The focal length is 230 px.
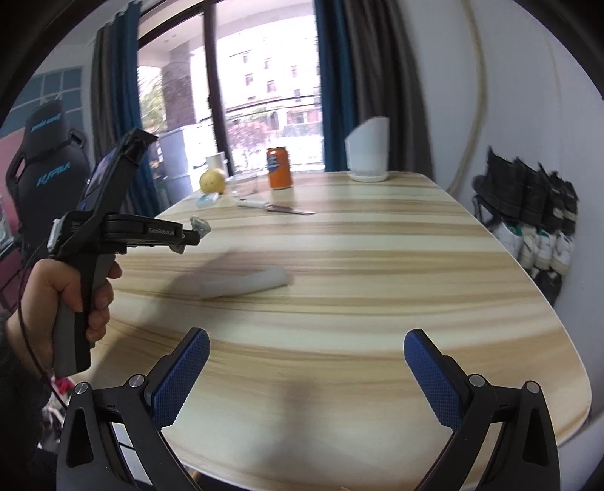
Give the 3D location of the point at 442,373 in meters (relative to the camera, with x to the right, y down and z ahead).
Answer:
(0.051, 0.042, 0.070)

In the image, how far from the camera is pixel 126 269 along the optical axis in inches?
12.64

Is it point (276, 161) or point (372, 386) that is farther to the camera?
point (276, 161)

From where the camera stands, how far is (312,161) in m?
1.939

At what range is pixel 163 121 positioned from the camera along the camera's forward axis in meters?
1.483

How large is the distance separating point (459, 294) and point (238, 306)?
0.226m

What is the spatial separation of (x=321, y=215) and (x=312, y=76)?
156.4 cm

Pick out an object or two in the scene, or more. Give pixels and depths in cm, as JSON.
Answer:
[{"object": "wrapper", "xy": [201, 226], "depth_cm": 26.6}]

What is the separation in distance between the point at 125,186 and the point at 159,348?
0.494 feet

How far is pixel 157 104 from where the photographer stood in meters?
1.369

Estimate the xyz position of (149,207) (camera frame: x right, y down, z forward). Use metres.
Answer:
(-1.379, -0.480, 1.650)

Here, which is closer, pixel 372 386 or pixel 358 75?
pixel 372 386

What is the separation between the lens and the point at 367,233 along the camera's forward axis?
12.91 inches

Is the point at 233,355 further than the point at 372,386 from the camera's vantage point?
Yes

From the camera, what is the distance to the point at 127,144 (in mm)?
134

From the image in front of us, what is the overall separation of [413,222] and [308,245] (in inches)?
7.01

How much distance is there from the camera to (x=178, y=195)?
2.003 meters

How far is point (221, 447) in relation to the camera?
10.6 centimetres
